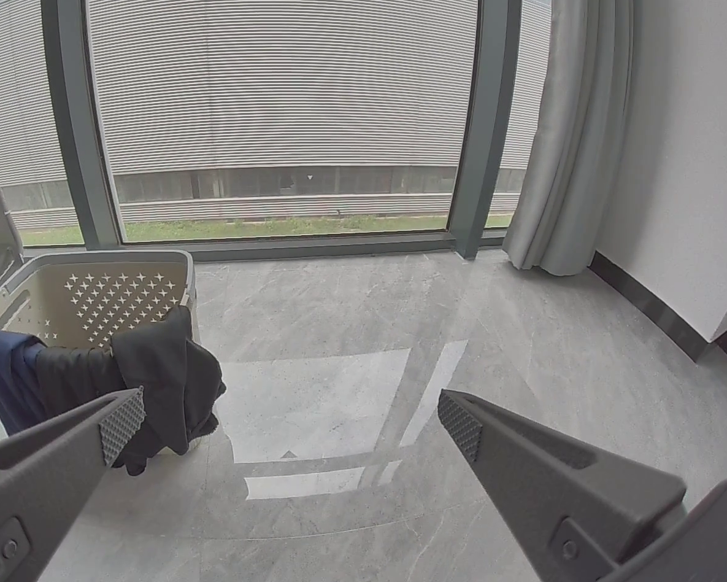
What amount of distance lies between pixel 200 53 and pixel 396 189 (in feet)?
2.93

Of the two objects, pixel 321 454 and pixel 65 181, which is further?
pixel 65 181

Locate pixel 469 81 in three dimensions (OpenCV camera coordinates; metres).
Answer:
(0.452, -0.784, 1.085)

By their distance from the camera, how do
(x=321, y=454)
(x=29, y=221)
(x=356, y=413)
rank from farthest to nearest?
(x=29, y=221)
(x=356, y=413)
(x=321, y=454)

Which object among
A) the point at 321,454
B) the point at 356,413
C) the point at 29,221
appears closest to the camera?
the point at 321,454

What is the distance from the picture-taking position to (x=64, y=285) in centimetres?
48.5

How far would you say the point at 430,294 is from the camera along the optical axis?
113.8cm

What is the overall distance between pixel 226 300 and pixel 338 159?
65.3 centimetres

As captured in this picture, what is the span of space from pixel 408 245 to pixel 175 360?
1.11m

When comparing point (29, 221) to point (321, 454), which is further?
point (29, 221)

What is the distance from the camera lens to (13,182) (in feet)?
2.33

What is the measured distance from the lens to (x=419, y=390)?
31.77 inches

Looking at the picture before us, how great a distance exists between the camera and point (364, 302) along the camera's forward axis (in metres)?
1.06

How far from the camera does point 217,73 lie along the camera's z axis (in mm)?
805

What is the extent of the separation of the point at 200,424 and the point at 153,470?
234 mm

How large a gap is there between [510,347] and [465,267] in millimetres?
440

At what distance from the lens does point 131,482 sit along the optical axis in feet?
1.57

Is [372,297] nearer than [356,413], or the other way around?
[356,413]

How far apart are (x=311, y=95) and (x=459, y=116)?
602 mm

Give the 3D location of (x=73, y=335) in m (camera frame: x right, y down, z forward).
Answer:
(-0.647, 0.134, 0.546)

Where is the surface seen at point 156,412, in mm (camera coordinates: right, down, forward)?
(-260, 173, 357)

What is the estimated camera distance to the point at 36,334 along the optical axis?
0.43 metres

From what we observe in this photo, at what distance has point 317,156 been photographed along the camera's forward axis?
1092 millimetres
